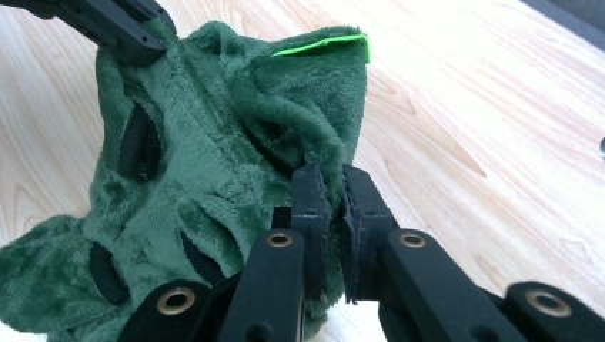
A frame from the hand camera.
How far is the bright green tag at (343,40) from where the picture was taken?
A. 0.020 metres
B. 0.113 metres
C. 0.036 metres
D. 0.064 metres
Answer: B.
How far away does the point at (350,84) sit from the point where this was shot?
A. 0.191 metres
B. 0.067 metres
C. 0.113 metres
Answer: C.
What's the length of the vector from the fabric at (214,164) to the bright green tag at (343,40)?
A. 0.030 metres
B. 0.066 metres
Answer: B.
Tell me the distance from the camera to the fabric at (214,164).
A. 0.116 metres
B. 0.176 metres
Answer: A.
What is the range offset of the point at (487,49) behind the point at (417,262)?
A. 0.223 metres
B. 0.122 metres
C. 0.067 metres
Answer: A.
